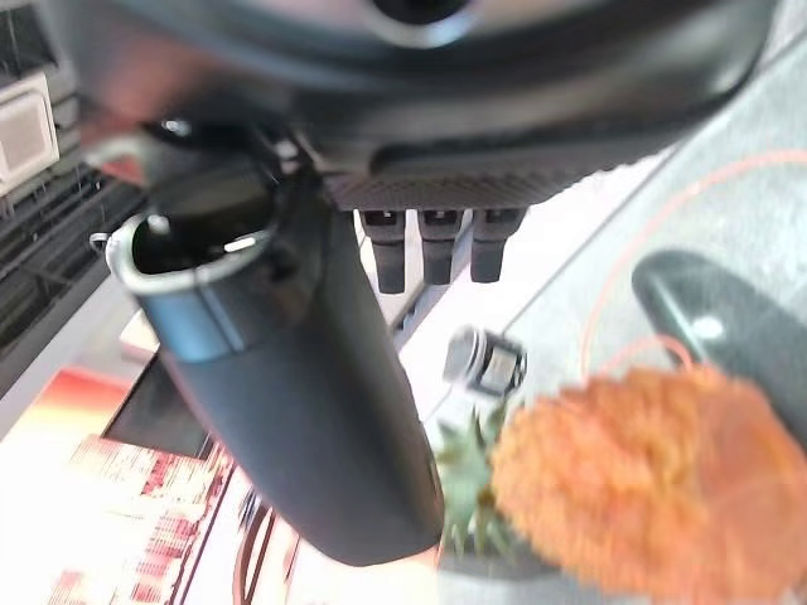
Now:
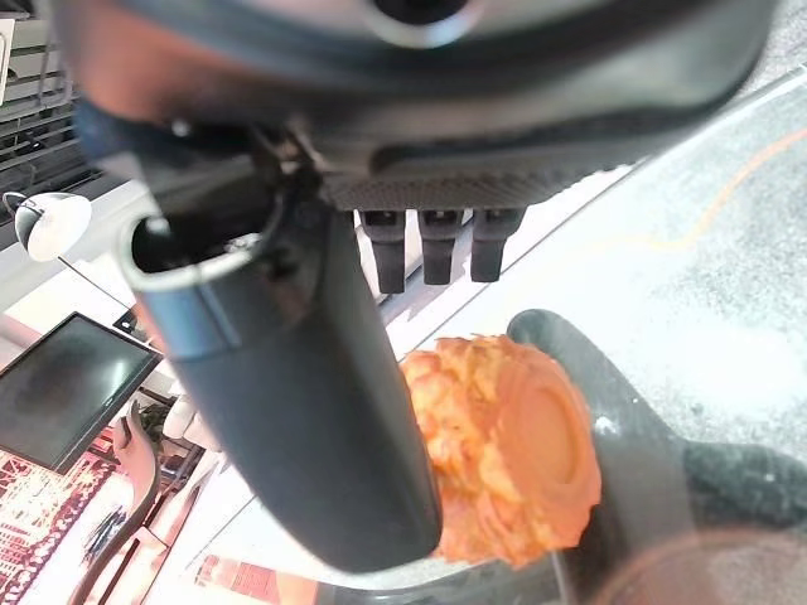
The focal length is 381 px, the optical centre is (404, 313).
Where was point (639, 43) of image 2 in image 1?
on the gripper
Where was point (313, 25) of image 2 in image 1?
on the gripper
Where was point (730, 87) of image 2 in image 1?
on the gripper
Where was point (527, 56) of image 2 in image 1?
on the gripper
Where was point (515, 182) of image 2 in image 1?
on the gripper
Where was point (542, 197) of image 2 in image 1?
on the gripper
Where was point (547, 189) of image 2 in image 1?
on the gripper
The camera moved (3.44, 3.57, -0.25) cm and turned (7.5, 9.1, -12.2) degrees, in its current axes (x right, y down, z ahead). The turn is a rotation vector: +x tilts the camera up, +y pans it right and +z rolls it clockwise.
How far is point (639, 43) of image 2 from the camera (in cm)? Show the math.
Same point in image 1: it moves with the camera, so can't triangulate
Depth by eye ≈ 4.2 cm
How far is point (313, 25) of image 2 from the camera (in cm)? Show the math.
Same point in image 1: it moves with the camera, so can't triangulate
Depth by eye ≈ 4.0 cm
